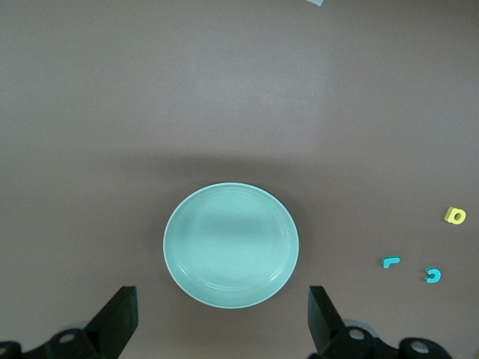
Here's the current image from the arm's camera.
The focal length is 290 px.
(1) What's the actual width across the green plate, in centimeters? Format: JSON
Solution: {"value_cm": 20}
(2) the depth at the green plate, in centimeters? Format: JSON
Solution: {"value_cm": 44}
